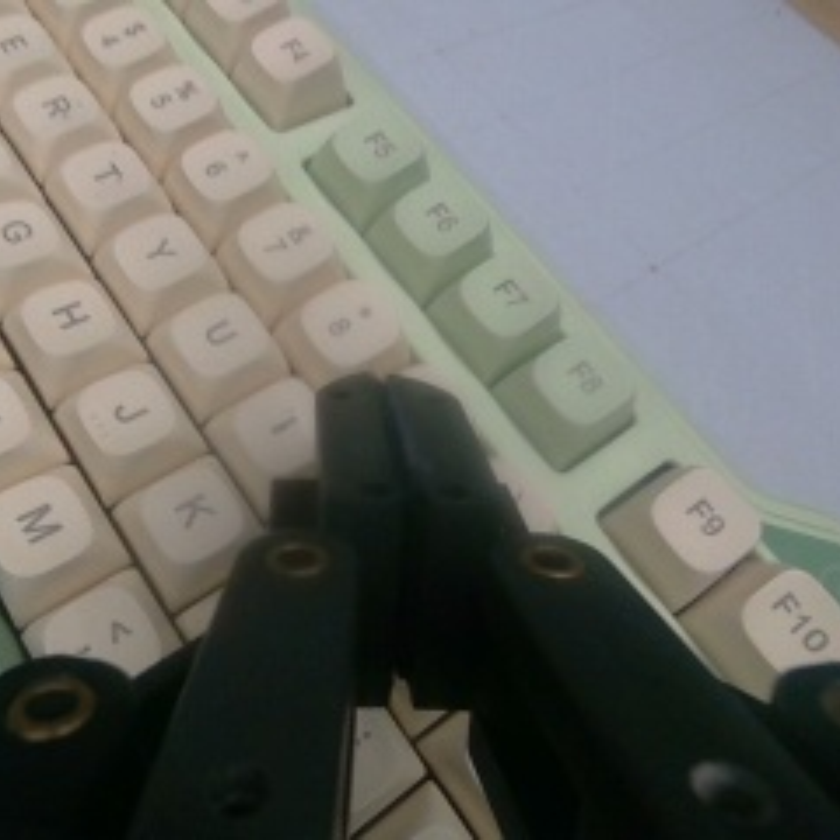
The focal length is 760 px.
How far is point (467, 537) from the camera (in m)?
0.07
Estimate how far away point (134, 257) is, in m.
0.13
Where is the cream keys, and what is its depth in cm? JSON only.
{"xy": [173, 351], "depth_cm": 12.0}
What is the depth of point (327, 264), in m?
0.13
